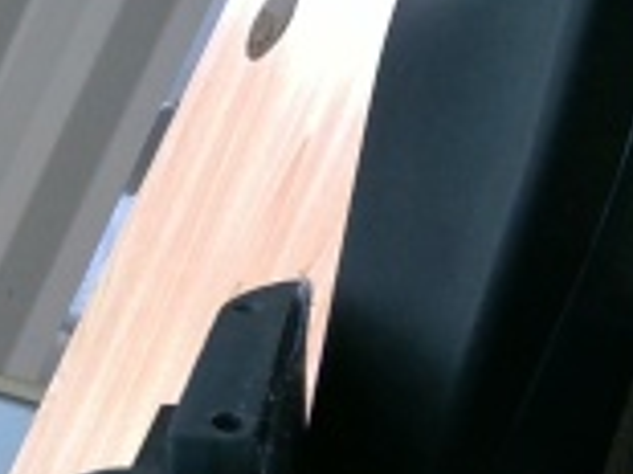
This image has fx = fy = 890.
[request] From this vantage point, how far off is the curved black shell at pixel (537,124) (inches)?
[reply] 2.9 in.
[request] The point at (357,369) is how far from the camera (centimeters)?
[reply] 8.9 cm.
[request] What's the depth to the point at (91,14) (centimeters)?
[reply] 156.4 cm.
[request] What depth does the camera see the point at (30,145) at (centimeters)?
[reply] 151.5 cm.
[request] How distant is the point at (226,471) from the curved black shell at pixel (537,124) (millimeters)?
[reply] 39 mm.
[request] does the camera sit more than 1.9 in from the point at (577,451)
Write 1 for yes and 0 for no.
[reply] 1
